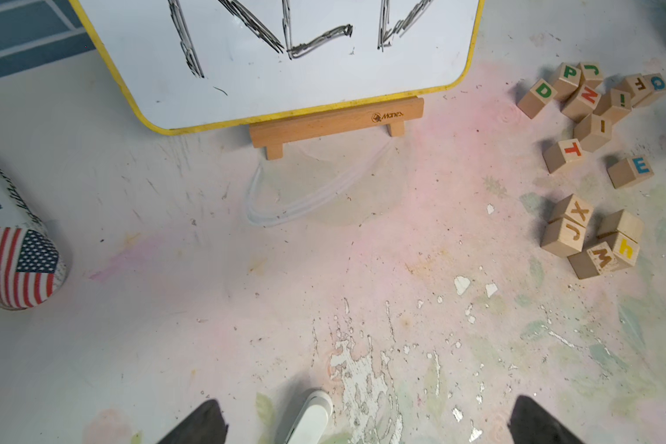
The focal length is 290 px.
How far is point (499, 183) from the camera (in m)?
0.375
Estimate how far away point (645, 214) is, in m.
0.387
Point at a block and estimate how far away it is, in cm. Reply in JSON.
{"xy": [631, 170], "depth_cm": 36.9}
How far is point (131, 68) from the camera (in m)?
0.249
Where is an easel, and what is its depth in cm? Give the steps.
Position in the image: (391, 112)
Edges: (252, 143), (422, 114)
Size in the image = √((422 - 252)² + (143 - 114)²) = 172 px
Real size ≈ 18.8 cm
Depth = focal length · real size / size in the image = 290 · 18.8 / 172 = 31.7 cm
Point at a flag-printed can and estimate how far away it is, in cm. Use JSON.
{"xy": [18, 244], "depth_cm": 26.7}
